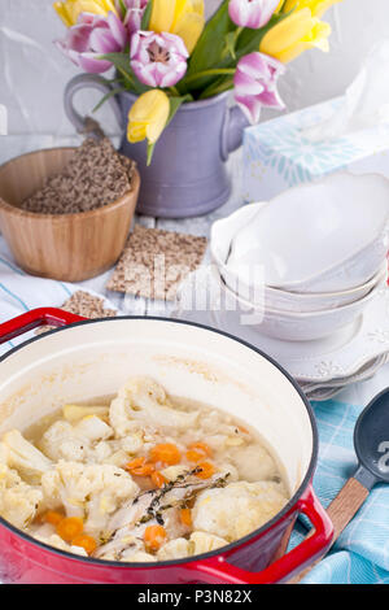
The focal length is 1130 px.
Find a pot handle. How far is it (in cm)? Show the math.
Location: (285, 561)
Edges: (208, 582), (332, 526)
Apparent size = √((332 - 208)² + (582 - 526)²) = 136 px
Actual size ≈ 8.4 cm
Distance from the camera = focal length × actual size / apparent size = 1130 × 8.4 / 136 = 69.8 cm
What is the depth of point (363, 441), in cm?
88.8
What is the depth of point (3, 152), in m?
1.33
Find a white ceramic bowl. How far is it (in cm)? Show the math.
Location: (294, 319)
Edges: (226, 308), (355, 318)
Apparent size = √((355 - 226)² + (318 - 308)²) = 129 px
Actual size ≈ 10.8 cm
Distance from the camera = focal length × actual size / apparent size = 1130 × 10.8 / 129 = 94.6 cm
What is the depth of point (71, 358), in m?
0.85
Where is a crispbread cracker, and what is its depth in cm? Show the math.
Location: (156, 262)
Edges: (106, 286), (205, 240)
Apparent size = √((205 - 106)² + (286 - 240)²) = 109 px
Actual size ≈ 10.7 cm
Distance from the camera = focal length × actual size / apparent size = 1130 × 10.7 / 109 = 110.9 cm
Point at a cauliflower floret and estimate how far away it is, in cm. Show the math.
Location: (88, 491)
Edges: (42, 486), (134, 496)
Apparent size = √((134 - 42)² + (496 - 486)²) = 93 px
Actual size ≈ 6.5 cm
Distance from the camera = focal length × actual size / apparent size = 1130 × 6.5 / 93 = 79.0 cm
